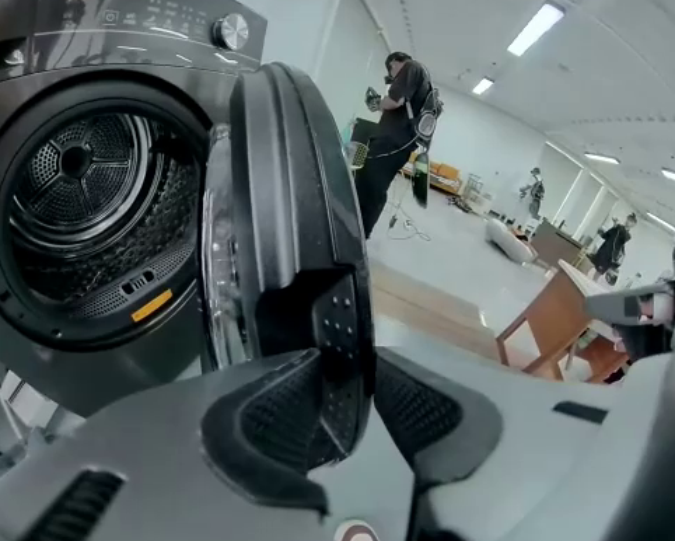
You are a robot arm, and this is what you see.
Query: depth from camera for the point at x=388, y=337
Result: 81.5 centimetres.
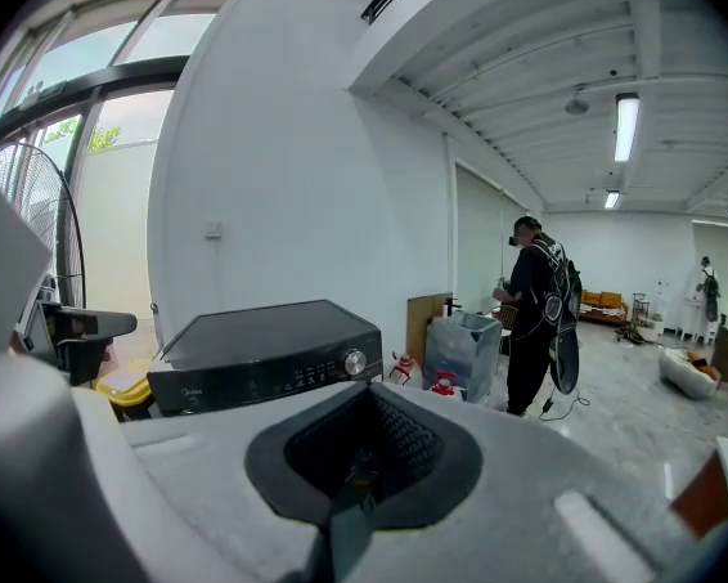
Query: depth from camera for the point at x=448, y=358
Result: 151.5 centimetres.
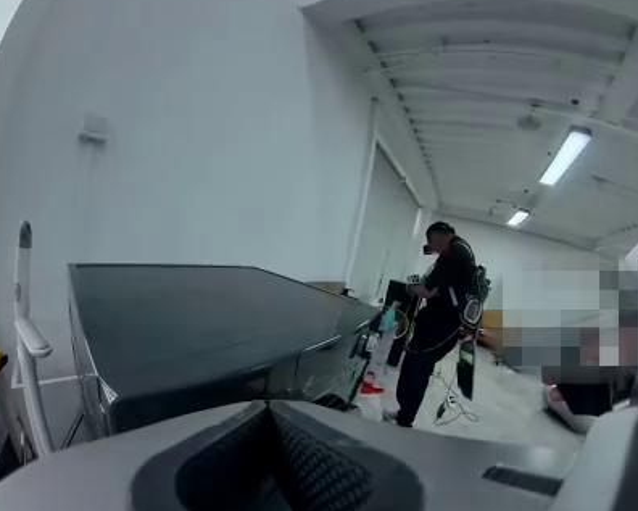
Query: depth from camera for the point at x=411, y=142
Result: 304.5 centimetres.
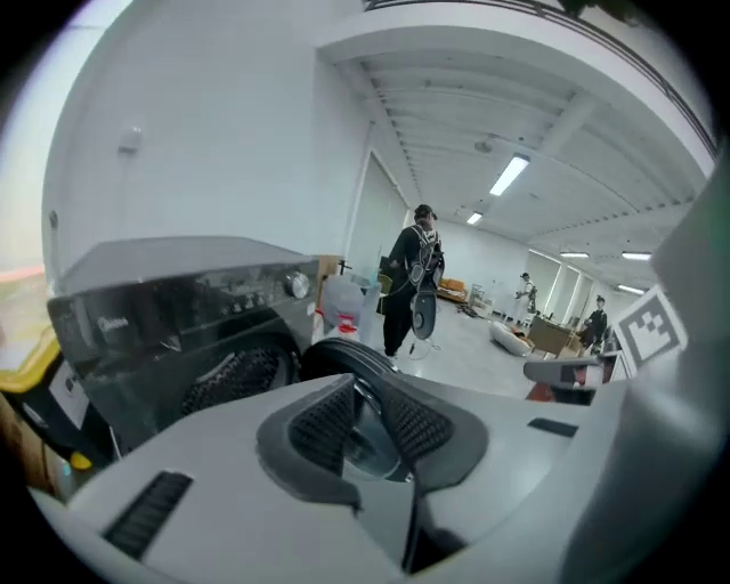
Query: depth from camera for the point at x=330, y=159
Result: 129.6 centimetres.
